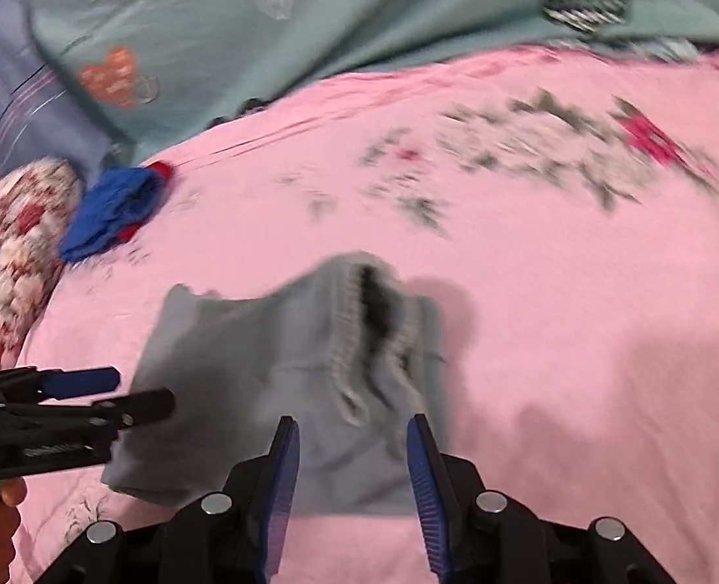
is there a floral pillow here -> Yes
Which is the closer of the two, pixel 690,425 or pixel 615,521? Reply in plain English. -> Pixel 615,521, I think.
